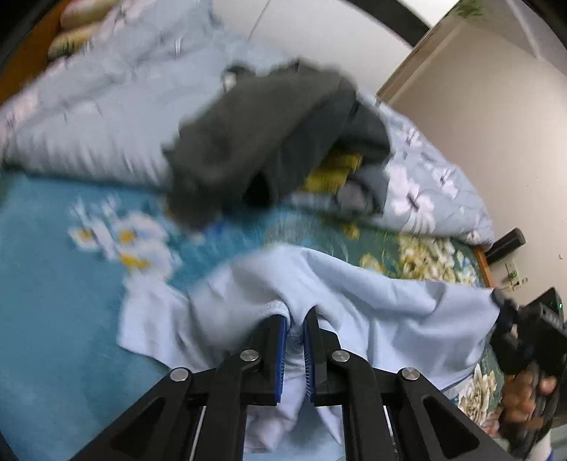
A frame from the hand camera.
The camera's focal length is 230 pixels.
Does the point at (224, 369) appear deeper in the image than the point at (301, 104)?
Answer:
No
For my depth test, please say which of the point at (353, 220) and the point at (201, 362) is the farther object.
Answer:
point at (353, 220)
What distance separates the point at (157, 228) from the camera? I need it in mm. Number only.
Answer:
255
quick q: the point at (114, 330) under 340mm from the cam?
Answer:
Yes
How far is the point at (301, 104) away from the point at (201, 362)? I need it in mm. Number only.
Answer:
278
Find the distance between the point at (283, 189) and the camera. I need it in mm. Number only.
Answer:
258
If you stretched a string from the point at (283, 189) straight to the point at (224, 369), how long would it be? I need it in mm. Number only.
Answer:
216
